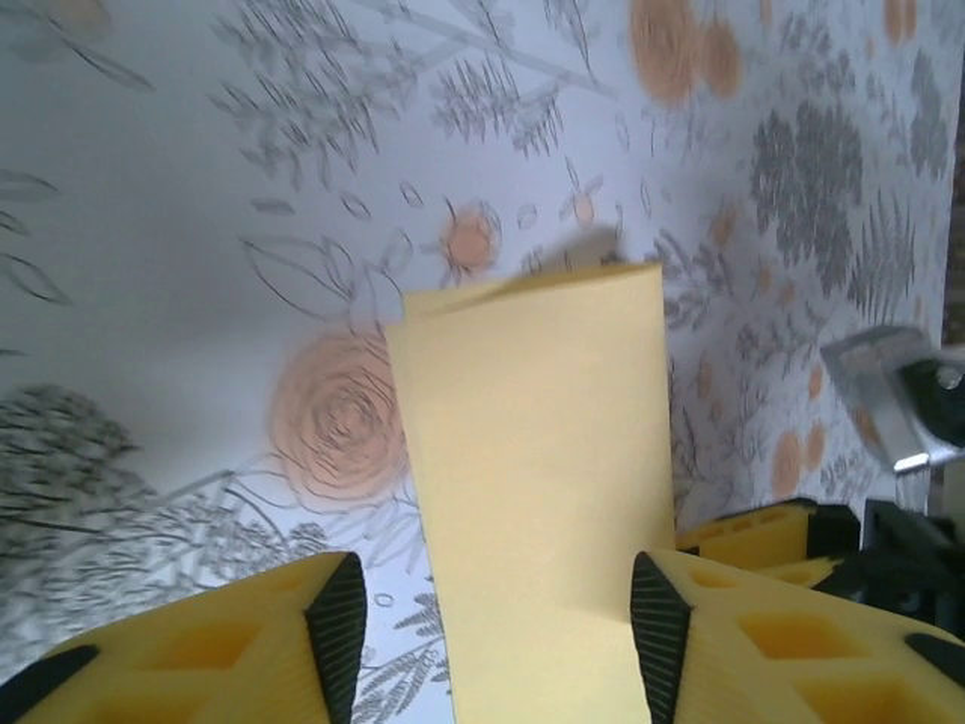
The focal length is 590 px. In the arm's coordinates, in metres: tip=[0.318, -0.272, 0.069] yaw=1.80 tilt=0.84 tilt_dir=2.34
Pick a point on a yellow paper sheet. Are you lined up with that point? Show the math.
Yellow paper sheet: pixel (531, 380)
Going straight down, the gripper lands at: (334, 505)
Offset right in the image ≈ 0.061 m
Offset up in the image ≈ 0.024 m
Image right, in the arm's axes = (cos(yaw), sin(yaw)) = (cos(1.80), sin(1.80)) = (-0.227, 0.974)
Image up, in the arm's axes = (-sin(yaw), cos(yaw)) = (-0.974, -0.227)
Move = offset right * image right + offset up * image up = 0.061 * (-0.227, 0.974) + 0.024 * (-0.974, -0.227) = (-0.037, 0.054) m
Target = tip + move = (0.318, -0.272) + (-0.037, 0.054) = (0.281, -0.218) m
Length of the move = sqrt((-0.037)^2 + 0.054^2) = 0.065 m
Lined up (within 0.02 m)? 0.065 >= 0.02, so no
